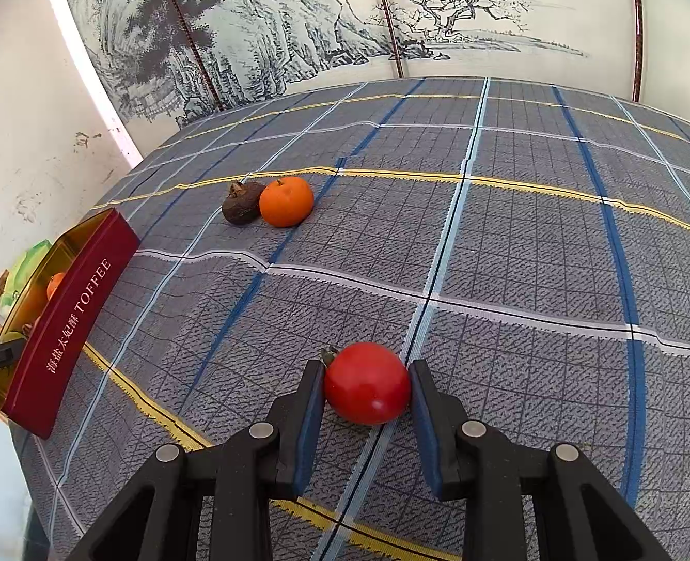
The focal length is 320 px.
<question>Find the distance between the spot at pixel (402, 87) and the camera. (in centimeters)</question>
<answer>About 41.3 cm from the camera.</answer>
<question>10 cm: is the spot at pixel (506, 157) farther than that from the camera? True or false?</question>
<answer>True</answer>
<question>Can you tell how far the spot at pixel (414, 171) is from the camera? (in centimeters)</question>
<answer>23.1 cm.</answer>
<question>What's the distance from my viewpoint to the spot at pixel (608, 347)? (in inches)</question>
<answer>About 4.0 in.</answer>
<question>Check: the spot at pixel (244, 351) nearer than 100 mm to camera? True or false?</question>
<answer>False</answer>
